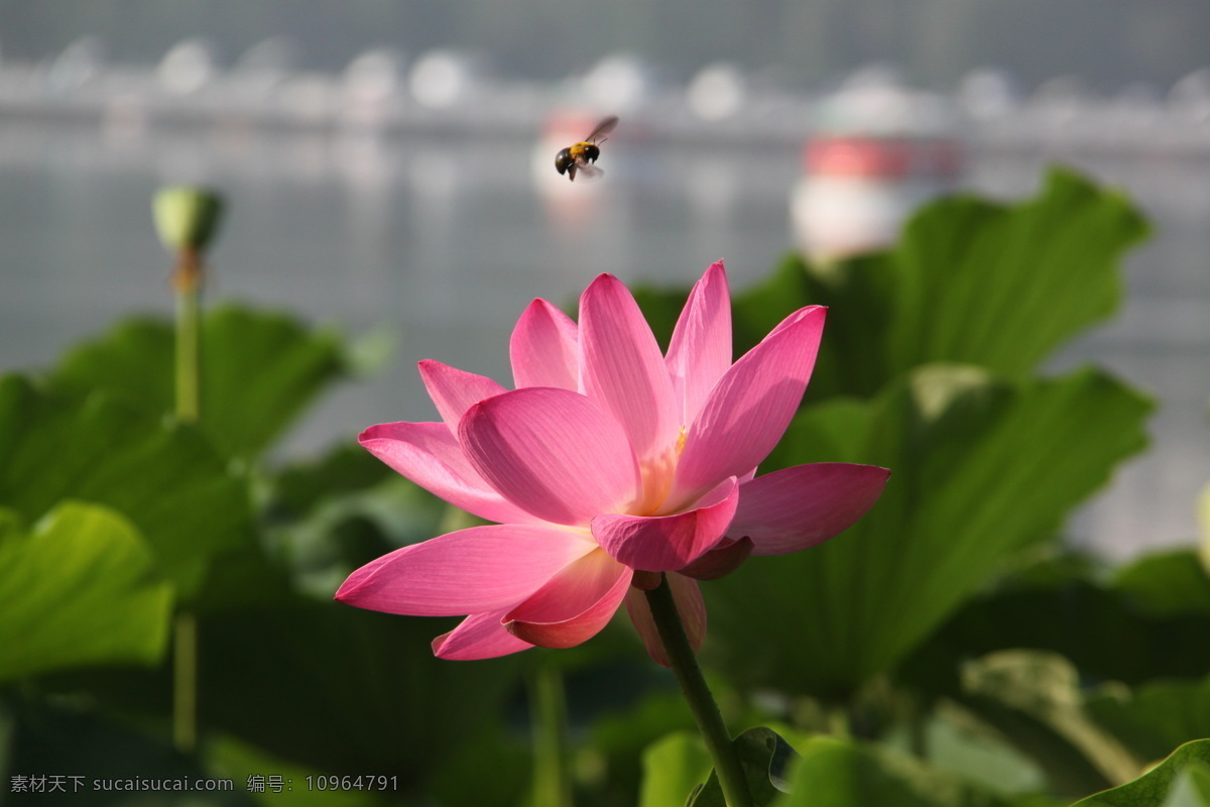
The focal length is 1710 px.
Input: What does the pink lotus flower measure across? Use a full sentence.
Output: The estimated width of the pink lotus flower is 19.7 cm.
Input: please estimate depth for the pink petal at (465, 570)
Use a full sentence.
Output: Along the camera's viewing axis, the pink petal at (465, 570) is 64.3 cm out.
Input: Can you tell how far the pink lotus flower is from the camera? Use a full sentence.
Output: Along the camera's viewing axis, the pink lotus flower is 65.4 cm out.
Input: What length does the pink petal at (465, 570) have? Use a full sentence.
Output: The physical length of the pink petal at (465, 570) comes to roughly 9.9 cm.
